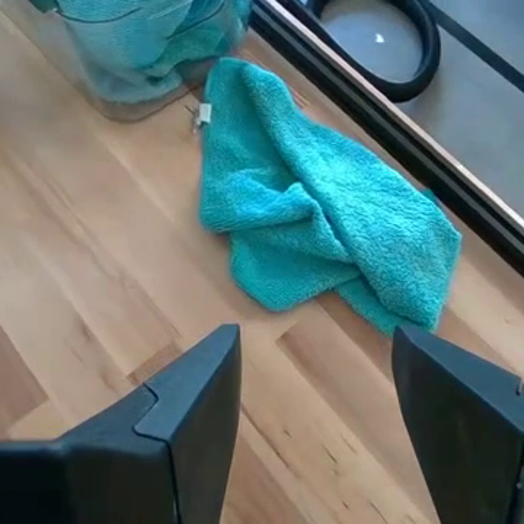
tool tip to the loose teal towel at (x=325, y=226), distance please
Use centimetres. Approximately 22.4 centimetres.
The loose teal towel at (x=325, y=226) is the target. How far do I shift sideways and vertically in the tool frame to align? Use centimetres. Right 2.1 centimetres; down 3.6 centimetres.
